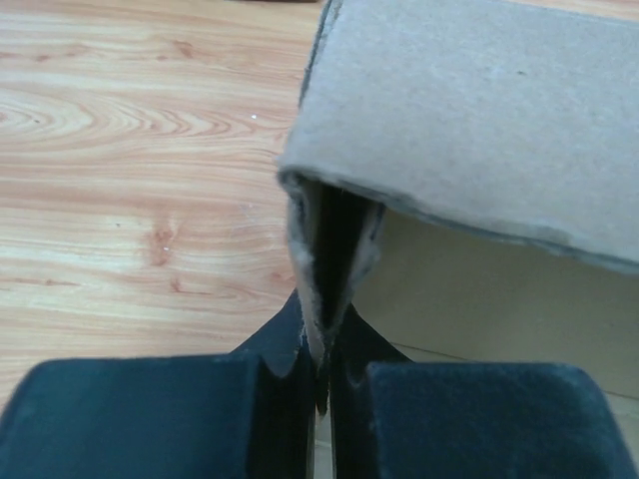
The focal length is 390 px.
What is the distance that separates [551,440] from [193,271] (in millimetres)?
228

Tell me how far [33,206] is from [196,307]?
13.6 centimetres

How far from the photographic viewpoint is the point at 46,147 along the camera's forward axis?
27.6 centimetres

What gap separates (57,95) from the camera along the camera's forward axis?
11.73 inches

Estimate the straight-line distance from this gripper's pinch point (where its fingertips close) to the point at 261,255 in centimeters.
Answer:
10.1

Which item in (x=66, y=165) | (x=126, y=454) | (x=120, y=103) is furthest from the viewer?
(x=120, y=103)

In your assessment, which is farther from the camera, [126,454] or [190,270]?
[190,270]

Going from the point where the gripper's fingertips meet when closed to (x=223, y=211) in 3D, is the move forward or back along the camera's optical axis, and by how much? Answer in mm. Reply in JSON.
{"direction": "forward", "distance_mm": 106}

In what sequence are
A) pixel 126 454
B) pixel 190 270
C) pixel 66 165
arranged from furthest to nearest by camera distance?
pixel 66 165, pixel 190 270, pixel 126 454

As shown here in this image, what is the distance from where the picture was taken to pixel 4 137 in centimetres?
27.9

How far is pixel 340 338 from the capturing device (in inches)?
3.56

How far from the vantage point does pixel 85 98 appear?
297mm

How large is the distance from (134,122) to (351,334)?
26.8cm

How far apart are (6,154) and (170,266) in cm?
15.6

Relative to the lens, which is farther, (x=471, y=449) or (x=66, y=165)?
(x=66, y=165)

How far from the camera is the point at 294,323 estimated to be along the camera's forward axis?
0.332 feet

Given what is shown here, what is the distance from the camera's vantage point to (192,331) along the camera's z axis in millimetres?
220

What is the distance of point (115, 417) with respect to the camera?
1.22 inches

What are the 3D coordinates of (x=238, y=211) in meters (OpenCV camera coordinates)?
(-0.057, -0.021, 0.256)

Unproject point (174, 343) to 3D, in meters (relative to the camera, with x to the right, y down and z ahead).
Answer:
(-0.084, 0.056, 0.216)

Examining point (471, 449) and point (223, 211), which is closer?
point (471, 449)

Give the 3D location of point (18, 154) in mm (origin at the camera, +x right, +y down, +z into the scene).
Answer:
(-217, -63, 272)

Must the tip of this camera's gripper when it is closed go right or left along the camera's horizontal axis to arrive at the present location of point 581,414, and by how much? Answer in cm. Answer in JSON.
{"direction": "right", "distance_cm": 2.2}

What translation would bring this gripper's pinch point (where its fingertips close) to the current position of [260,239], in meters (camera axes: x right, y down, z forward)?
(-0.041, -0.021, 0.098)

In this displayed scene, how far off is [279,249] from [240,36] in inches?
8.16

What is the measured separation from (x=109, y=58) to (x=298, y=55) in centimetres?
15.5

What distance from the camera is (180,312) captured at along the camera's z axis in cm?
22.4
